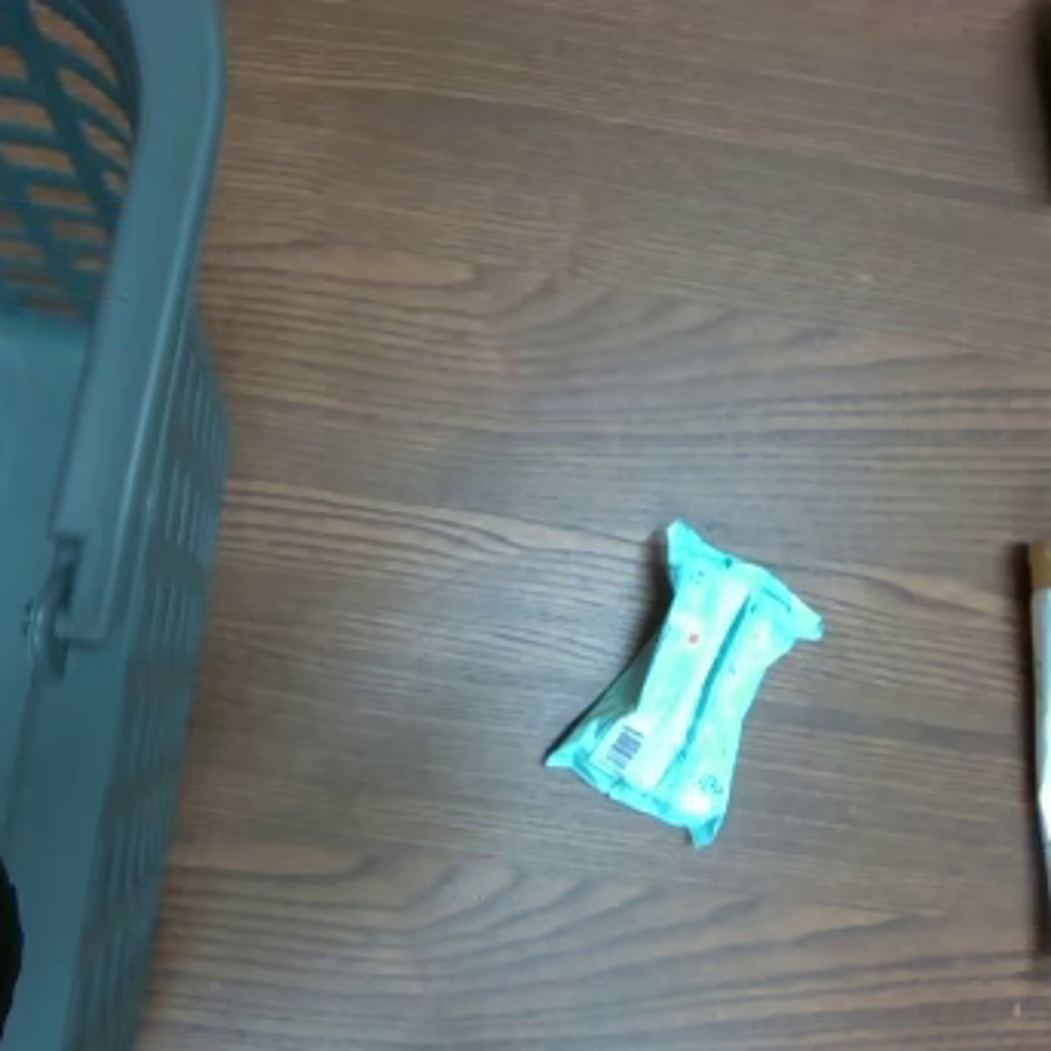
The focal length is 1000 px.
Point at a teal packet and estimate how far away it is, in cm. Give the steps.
Location: (654, 739)
Endpoints: (627, 805), (753, 567)
Size in pixels = sqrt((753 - 627)^2 + (805 - 567)^2) = 269 px
True size: about 12.2 cm
Distance = focal length * true size / size in pixels = 1000 * 12.2 / 269 = 45.4 cm
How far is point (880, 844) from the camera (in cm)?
47.4
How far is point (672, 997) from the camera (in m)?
0.456
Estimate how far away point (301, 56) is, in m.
0.497
